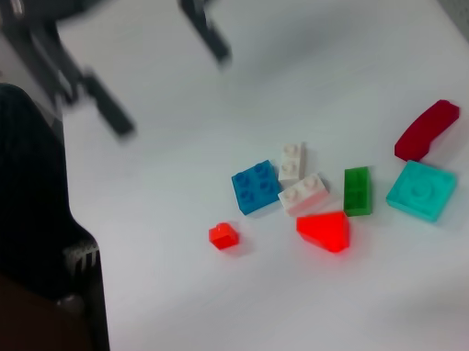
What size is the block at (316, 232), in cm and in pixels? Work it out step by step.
Real size ≈ 3.3 cm
Opposite edges: (298, 232), (349, 232)
Size in pixels = 349 - 298 = 51 px
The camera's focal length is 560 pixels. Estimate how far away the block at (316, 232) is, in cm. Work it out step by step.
Depth = focal length * real size / size in pixels = 560 * 3.3 / 51 = 36.2 cm
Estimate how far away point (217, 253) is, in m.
0.394
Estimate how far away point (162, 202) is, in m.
0.442
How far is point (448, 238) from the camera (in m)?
0.331
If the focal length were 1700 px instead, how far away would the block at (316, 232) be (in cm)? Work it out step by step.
Depth = focal length * real size / size in pixels = 1700 * 3.3 / 51 = 110.0 cm
